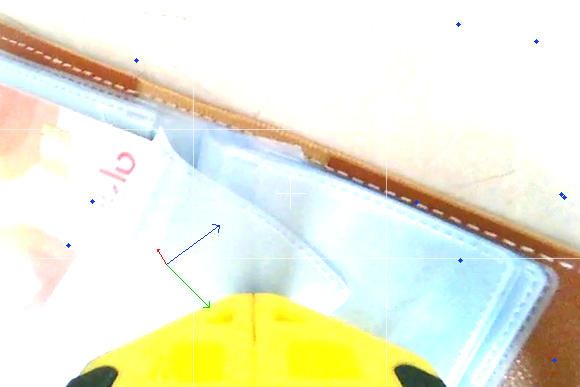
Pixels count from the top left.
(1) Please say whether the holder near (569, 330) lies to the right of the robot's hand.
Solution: Yep.
